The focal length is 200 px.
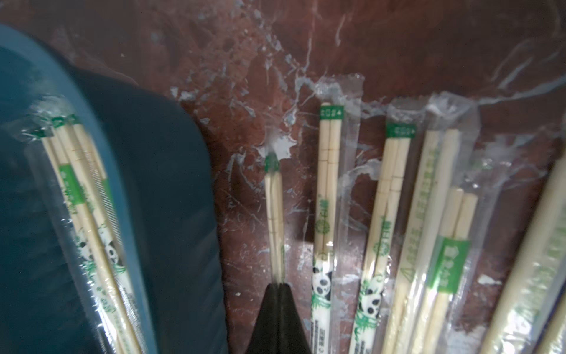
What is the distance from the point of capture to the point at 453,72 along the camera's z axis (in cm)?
8.2

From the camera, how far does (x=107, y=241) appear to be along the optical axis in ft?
0.487

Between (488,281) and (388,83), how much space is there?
100 mm

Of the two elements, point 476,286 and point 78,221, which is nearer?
point 476,286

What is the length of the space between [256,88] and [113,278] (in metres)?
0.177

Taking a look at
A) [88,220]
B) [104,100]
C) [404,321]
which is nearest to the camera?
[104,100]

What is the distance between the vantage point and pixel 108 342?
0.598 feet

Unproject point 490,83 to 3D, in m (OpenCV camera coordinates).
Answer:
(0.086, -0.036, 0.080)

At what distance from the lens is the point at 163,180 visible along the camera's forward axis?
0.076 m

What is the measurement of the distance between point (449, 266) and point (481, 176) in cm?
4.2

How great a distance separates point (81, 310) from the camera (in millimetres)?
179

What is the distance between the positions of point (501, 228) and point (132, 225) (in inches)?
5.83

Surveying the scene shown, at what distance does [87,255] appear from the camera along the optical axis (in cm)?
15.8

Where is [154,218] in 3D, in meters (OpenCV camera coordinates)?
(-0.043, 0.013, 0.070)

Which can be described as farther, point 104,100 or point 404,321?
point 404,321

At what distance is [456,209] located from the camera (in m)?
0.090

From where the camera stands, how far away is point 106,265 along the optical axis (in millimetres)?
156
